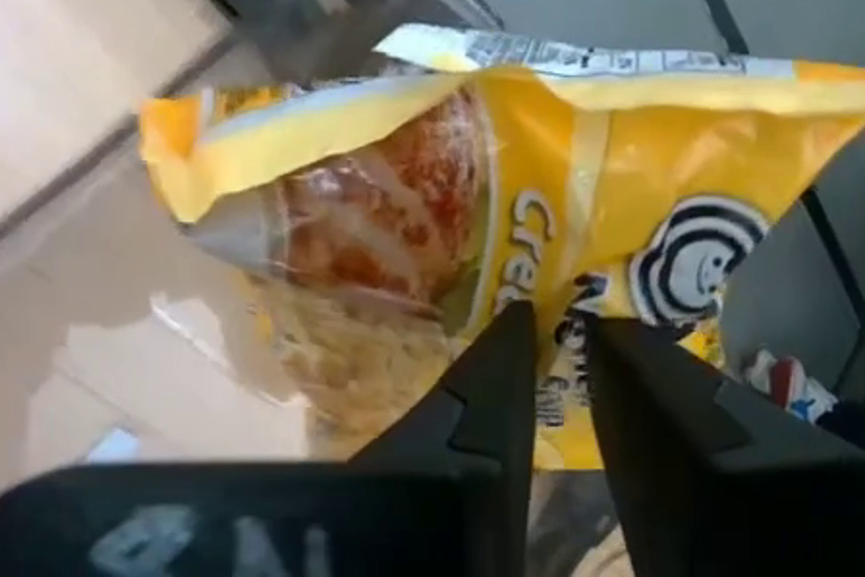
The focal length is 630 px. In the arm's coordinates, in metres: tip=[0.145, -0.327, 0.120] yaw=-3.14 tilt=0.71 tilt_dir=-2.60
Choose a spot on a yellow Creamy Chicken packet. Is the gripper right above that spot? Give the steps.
Yellow Creamy Chicken packet: at (541, 213)
Going straight down, the gripper lands at: (314, 276)
Offset right in the picture ≈ -0.013 m (measured parallel to the ground, though from here the point appears right of the landing spot)
Offset up in the picture ≈ 0.021 m
Picture right, in the arm's axes = (cos(yaw), sin(yaw)) = (cos(-3.14), sin(-3.14)) = (-1.000, -0.002)
Picture up, in the arm's axes = (-sin(yaw), cos(yaw)) = (0.002, -1.000)
Move = offset right × picture right + offset up × picture up = -0.013 × (-1.000, -0.002) + 0.021 × (0.002, -1.000) = (0.013, -0.021) m
New position = tip + move = (0.145, -0.327) + (0.013, -0.021) = (0.158, -0.348) m
Distance to move = √(0.013² + (-0.021)²) = 0.025 m
Lined up (within 0.02 m)? 0.025 ≥ 0.02, so no
